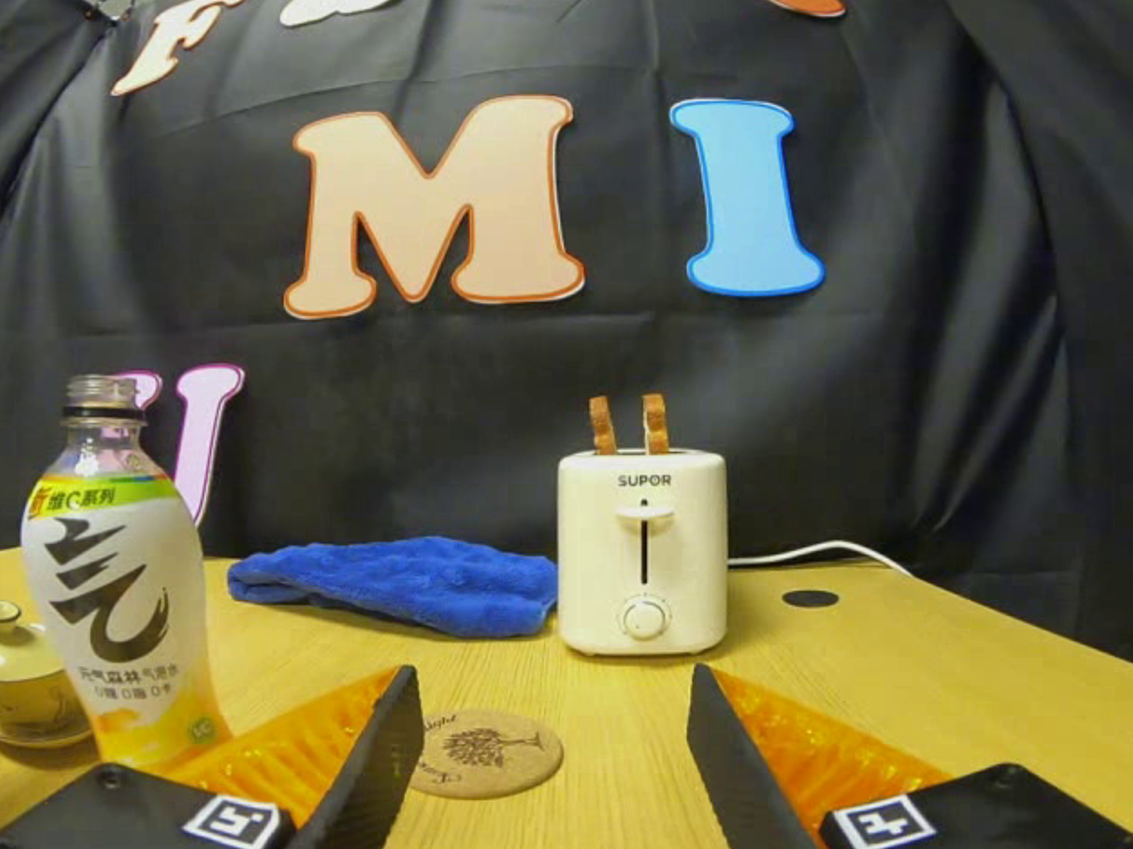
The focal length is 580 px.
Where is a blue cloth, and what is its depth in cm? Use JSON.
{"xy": [449, 586], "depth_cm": 50.8}
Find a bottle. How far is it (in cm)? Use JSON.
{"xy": [111, 553], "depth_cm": 13.9}
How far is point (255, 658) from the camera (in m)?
0.390
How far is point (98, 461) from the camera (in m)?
0.151
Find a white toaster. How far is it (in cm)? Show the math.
Position in the image: (642, 499)
Edge pixels: (559, 551), (727, 551)
Size in the image = 727 − 559 = 168 px
Physical size ≈ 13.0 cm
Depth = focal length × physical size / size in the image = 580 × 13.0 / 168 = 44.9 cm
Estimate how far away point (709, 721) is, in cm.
13.3
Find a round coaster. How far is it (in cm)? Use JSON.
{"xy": [488, 752], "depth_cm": 28.0}
